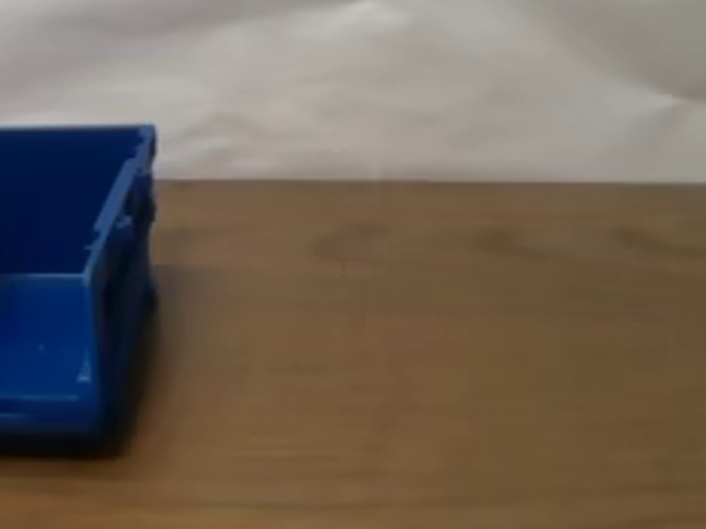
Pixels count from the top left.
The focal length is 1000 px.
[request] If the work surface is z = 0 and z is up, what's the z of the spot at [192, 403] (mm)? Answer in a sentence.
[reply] Relative to the work surface, the height of the spot at [192, 403] is 0 mm.
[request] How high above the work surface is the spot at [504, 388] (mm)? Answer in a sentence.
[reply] Relative to the work surface, the height of the spot at [504, 388] is 0 mm.
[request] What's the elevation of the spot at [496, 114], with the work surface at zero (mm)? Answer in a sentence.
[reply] Relative to the work surface, the height of the spot at [496, 114] is 46 mm.
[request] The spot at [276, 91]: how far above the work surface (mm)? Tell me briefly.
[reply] The spot at [276, 91] is 59 mm above the work surface.
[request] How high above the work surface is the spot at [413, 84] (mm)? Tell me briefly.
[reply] The spot at [413, 84] is 64 mm above the work surface.
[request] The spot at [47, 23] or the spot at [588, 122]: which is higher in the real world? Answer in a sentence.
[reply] Of the spot at [47, 23] and the spot at [588, 122], the spot at [47, 23] is higher.
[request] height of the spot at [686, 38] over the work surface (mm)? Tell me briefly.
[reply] The spot at [686, 38] is 90 mm above the work surface.
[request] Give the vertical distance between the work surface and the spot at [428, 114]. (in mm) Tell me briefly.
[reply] The spot at [428, 114] is 46 mm above the work surface.
